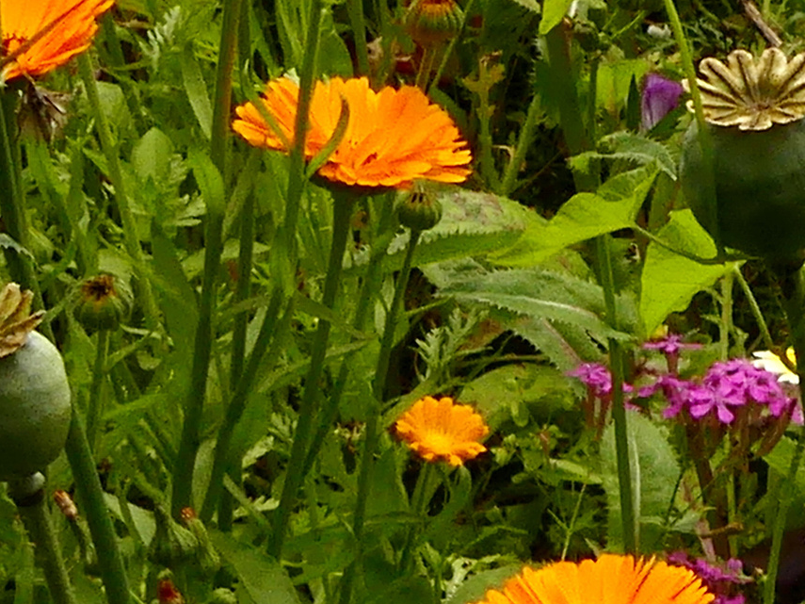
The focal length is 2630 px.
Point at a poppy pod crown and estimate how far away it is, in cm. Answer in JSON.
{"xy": [767, 155], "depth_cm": 52.5}
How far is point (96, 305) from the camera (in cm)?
77.0
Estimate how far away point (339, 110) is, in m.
0.846
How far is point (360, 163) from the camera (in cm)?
82.7
